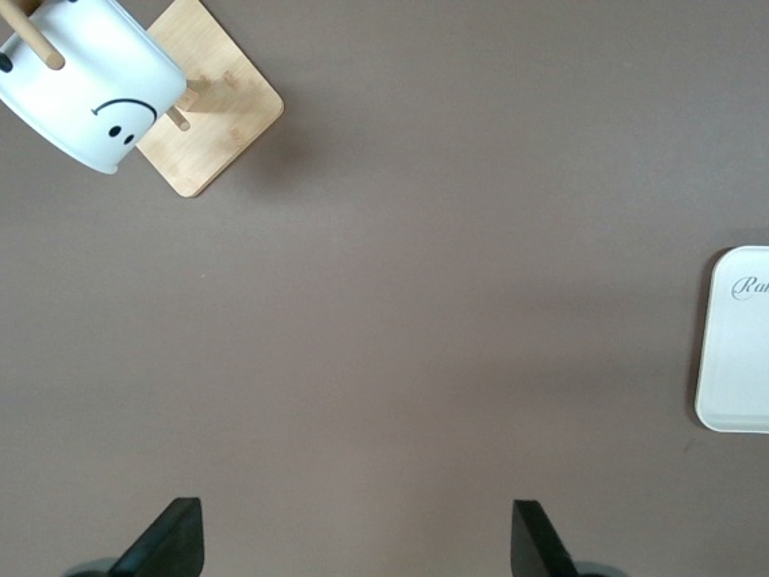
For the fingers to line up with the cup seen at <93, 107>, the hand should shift 16.6 cm to the left.
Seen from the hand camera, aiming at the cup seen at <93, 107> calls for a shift up.
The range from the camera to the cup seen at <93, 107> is 30.8 cm.
